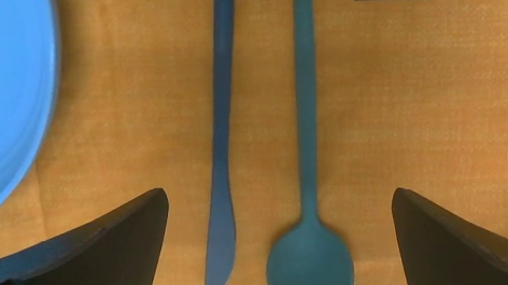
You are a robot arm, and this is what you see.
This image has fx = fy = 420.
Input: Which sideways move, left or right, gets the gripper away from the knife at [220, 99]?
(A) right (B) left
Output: (A)
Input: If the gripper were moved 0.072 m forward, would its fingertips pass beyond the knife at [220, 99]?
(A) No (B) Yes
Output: (B)
